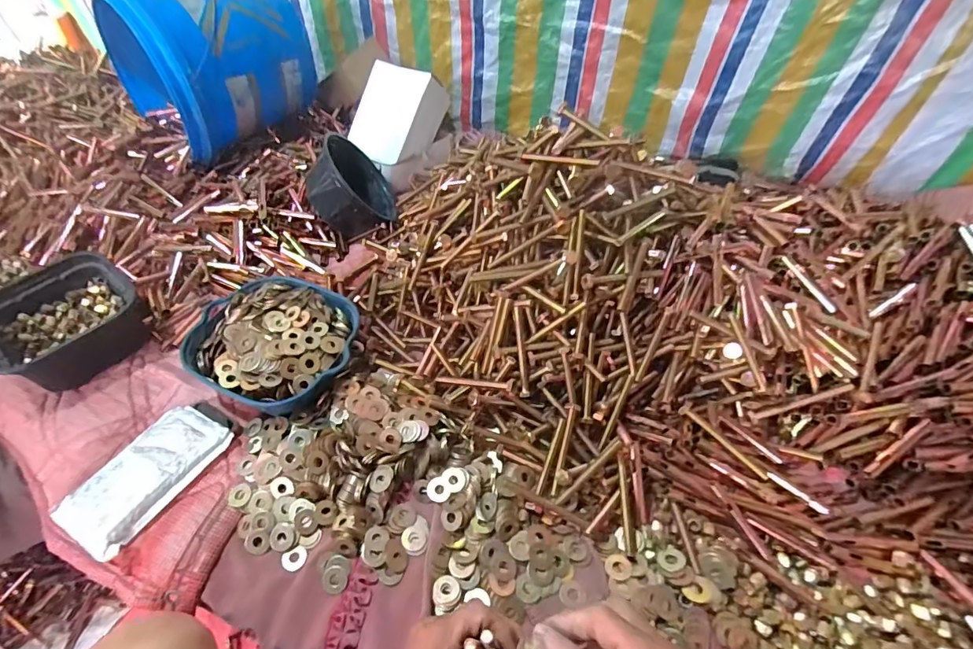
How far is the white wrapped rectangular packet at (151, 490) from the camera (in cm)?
50.2
